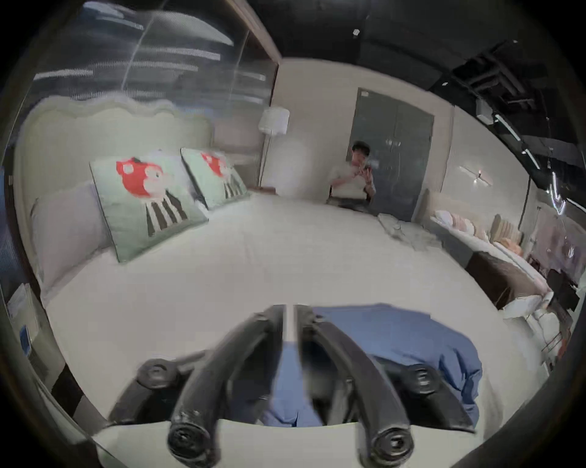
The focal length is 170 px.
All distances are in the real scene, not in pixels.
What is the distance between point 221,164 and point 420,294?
1.19 meters

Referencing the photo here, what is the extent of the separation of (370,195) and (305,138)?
149.4 cm

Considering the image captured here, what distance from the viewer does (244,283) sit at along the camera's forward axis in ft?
1.35

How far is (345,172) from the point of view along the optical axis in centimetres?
175.6

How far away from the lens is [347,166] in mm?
1778

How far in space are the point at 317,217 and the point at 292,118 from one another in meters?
2.30

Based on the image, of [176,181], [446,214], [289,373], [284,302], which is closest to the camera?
[289,373]

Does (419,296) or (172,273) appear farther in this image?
(419,296)

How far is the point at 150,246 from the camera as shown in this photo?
43.4 cm

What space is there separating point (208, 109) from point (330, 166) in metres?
2.01

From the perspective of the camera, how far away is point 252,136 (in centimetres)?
215.5

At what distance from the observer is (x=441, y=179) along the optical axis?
7.515 ft

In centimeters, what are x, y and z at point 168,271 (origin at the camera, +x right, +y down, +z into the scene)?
(-33.2, 10.2, 37.9)

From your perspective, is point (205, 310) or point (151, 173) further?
point (151, 173)

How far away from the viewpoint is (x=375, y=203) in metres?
2.74

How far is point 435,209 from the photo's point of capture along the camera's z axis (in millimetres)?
2303

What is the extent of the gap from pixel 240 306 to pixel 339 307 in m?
0.23

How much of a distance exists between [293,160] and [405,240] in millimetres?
2284

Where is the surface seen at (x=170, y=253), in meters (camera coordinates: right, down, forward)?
(-0.382, 0.060, 0.451)

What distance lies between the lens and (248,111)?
1840 mm

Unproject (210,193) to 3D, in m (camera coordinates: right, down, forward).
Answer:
(-0.439, -0.214, 0.842)

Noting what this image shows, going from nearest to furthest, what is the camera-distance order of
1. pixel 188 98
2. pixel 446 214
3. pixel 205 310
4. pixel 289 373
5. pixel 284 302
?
1. pixel 289 373
2. pixel 205 310
3. pixel 284 302
4. pixel 188 98
5. pixel 446 214

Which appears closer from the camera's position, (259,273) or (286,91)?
(259,273)
